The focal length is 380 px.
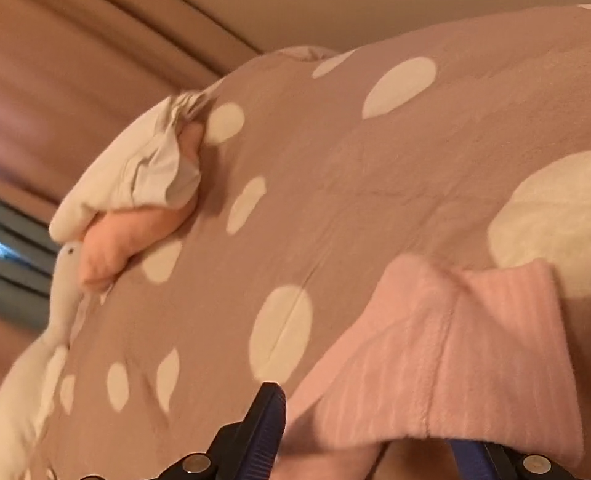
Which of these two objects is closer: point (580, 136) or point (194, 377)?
point (580, 136)

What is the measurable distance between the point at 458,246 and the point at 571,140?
0.075 meters

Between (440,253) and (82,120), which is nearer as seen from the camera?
(440,253)

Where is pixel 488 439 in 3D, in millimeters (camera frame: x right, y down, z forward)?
(47, 49, 76)

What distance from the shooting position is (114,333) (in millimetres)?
507

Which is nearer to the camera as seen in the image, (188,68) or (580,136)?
(580,136)

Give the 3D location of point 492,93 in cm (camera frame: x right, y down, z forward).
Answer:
(10.8, -9.0, 18.8)

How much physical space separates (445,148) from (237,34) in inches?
52.42

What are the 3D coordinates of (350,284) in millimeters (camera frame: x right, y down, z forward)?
(30, 25, 208)

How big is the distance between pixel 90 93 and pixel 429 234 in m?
1.314

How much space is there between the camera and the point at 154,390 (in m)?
0.386

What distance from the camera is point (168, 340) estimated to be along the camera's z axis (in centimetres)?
40.0

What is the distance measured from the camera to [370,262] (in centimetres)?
20.4

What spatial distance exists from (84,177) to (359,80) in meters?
0.368

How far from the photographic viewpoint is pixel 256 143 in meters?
0.456

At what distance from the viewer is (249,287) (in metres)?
0.306

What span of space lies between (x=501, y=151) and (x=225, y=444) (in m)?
0.173

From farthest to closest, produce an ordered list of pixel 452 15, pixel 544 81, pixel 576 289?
pixel 452 15 → pixel 544 81 → pixel 576 289

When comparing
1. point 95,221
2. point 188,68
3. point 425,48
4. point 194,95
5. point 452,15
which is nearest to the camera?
point 425,48

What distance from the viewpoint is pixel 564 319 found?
109 mm

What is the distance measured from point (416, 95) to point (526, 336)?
19.1 centimetres

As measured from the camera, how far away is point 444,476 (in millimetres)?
116

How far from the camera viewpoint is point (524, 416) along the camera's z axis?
0.081m
